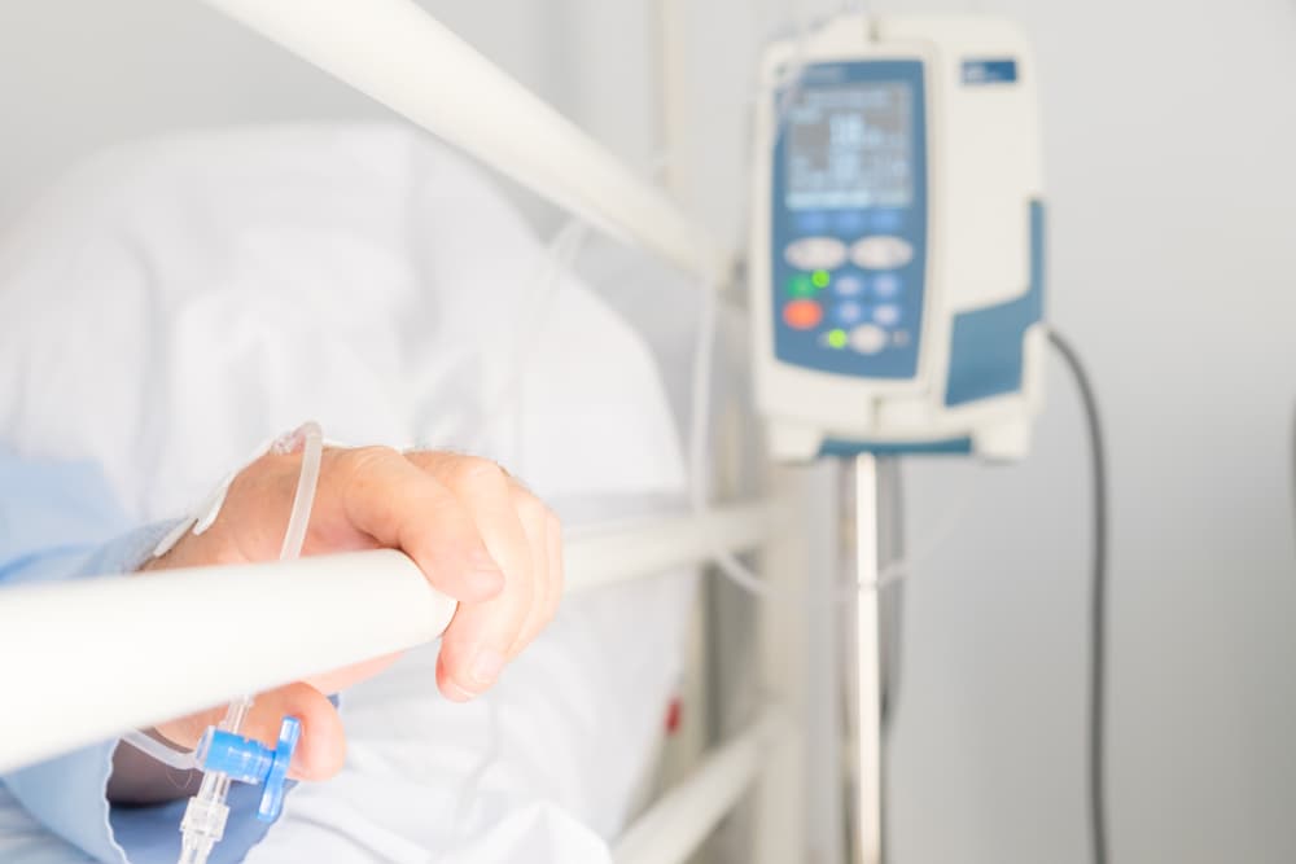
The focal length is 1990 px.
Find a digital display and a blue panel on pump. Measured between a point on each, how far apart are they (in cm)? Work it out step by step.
Digital display: pixel (850, 147), depth: about 99.4 cm
Blue panel on pump: pixel (850, 218), depth: about 98.8 cm
Gap across the image: about 3.6 cm
Depth gap = 99.4 - 98.8 = 0.6 cm
Total distance = sqrt(gap across the image^2 + depth gap^2) = sqrt(3.6^2 + 0.6^2) = 3.6 cm
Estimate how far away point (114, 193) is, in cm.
93.2
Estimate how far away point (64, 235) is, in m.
0.911
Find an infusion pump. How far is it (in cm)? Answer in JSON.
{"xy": [897, 240], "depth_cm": 97.9}
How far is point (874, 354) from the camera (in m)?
0.977
